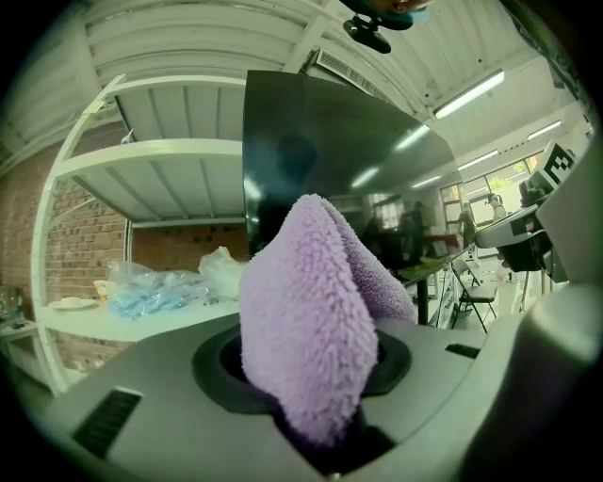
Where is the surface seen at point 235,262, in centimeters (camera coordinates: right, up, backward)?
(-20.2, -6.9, -40.8)

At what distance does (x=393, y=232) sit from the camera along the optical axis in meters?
0.324

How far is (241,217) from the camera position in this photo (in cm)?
85.6

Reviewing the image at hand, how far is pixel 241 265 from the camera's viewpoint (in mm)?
403

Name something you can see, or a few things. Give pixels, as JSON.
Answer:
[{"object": "cloth", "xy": [312, 312]}]

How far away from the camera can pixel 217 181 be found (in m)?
0.443

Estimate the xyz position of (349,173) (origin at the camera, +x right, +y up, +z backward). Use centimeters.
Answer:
(10.9, 15.2, -30.3)

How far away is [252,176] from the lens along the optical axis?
243 millimetres

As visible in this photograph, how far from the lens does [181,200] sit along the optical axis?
0.512m

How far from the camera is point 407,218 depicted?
13.60 inches

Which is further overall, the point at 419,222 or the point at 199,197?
the point at 199,197

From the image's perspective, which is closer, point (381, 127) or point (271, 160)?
point (271, 160)

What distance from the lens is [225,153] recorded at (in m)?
0.313

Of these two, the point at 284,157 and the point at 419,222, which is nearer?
the point at 284,157

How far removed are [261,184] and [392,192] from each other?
13.04 inches

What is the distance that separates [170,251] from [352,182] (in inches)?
39.08

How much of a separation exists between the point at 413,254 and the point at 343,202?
261 millimetres

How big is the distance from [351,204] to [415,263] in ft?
0.871
